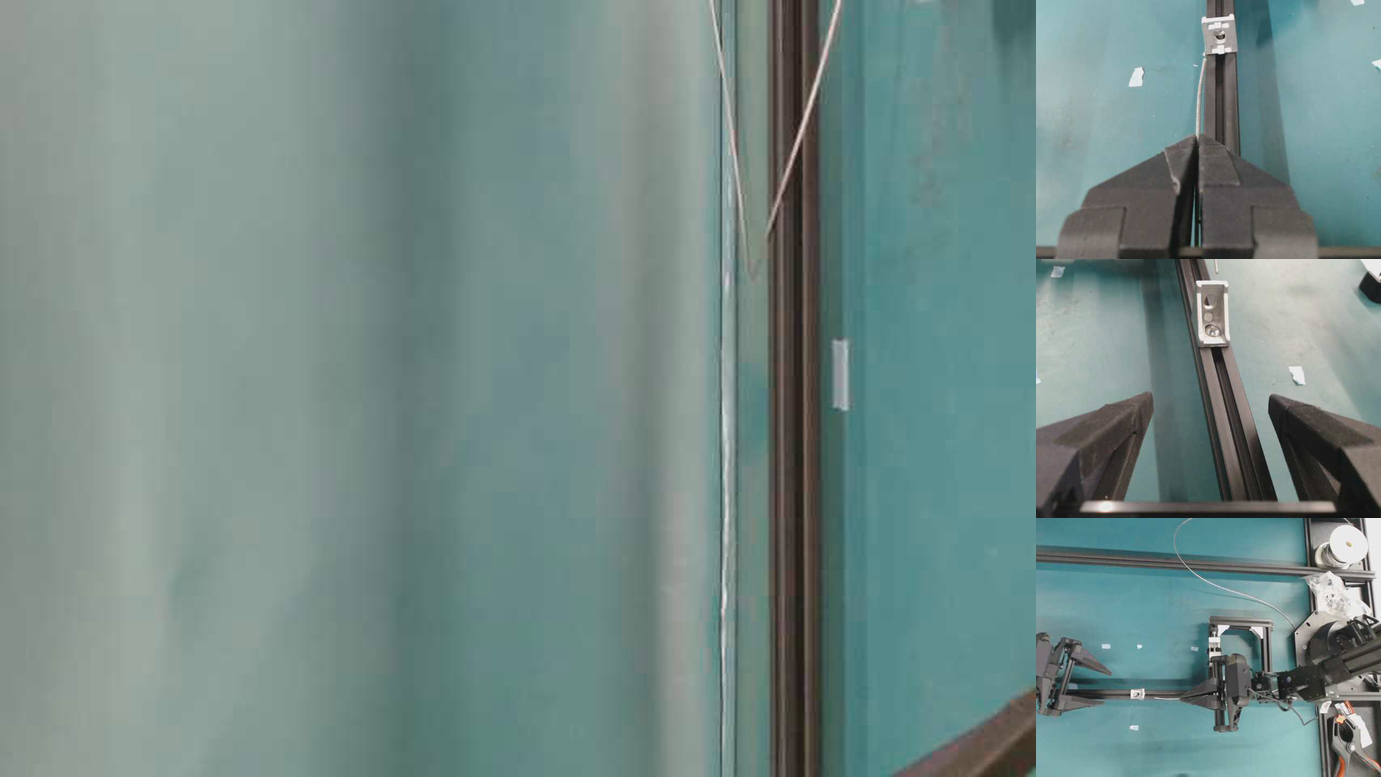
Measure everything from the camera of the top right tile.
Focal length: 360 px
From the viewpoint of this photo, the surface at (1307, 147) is 0.224 m away.
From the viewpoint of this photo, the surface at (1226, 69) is 0.218 m away.
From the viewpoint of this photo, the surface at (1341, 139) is 0.224 m away.
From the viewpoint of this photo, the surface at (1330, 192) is 0.208 m away.
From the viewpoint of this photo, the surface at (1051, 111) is 0.266 m away.
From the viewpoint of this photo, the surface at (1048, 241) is 0.214 m away.
